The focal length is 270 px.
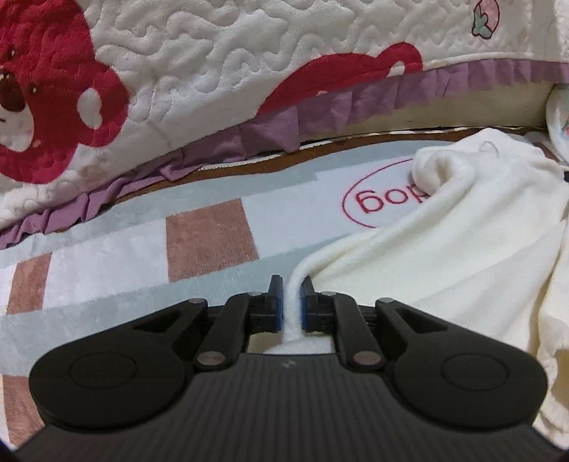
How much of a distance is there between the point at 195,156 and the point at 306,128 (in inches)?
4.59

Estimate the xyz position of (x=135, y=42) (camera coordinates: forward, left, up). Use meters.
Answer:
(0.152, 0.122, 0.142)

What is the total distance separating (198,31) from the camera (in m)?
0.166

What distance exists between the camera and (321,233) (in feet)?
0.674

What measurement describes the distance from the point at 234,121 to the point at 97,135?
13.6 centimetres

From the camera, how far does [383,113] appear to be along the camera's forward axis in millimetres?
278

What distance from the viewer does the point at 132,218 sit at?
21.6cm

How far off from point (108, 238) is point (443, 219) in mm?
278

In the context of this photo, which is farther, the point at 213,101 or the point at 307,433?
the point at 213,101

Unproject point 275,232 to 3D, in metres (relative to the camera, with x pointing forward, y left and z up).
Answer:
(0.206, 0.009, -0.011)

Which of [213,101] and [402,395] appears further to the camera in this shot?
[213,101]

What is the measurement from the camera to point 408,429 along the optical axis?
35mm

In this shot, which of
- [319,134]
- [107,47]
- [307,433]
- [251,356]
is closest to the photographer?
[307,433]

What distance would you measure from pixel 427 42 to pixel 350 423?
1.088 feet

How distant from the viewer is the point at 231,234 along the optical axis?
0.673 feet

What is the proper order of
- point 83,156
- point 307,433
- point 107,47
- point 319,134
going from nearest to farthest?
point 307,433 < point 107,47 < point 83,156 < point 319,134

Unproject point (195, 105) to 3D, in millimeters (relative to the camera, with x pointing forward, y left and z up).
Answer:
(210, 81, 100)

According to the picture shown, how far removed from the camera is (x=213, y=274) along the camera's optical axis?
180mm

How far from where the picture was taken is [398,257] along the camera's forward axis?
0.539ft

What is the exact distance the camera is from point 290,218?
0.710 feet

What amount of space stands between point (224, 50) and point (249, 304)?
19.7 centimetres

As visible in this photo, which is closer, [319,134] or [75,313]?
[75,313]

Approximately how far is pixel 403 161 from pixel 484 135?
0.127 m
